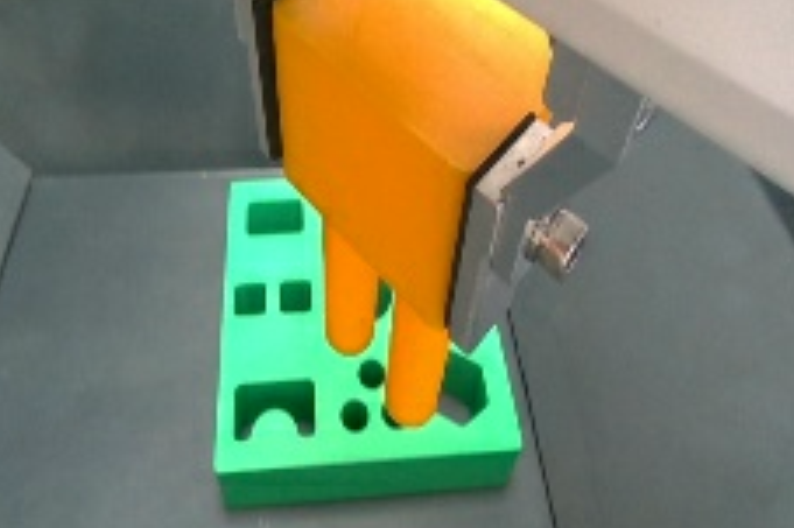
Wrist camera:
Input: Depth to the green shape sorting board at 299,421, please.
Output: about 0.464 metres
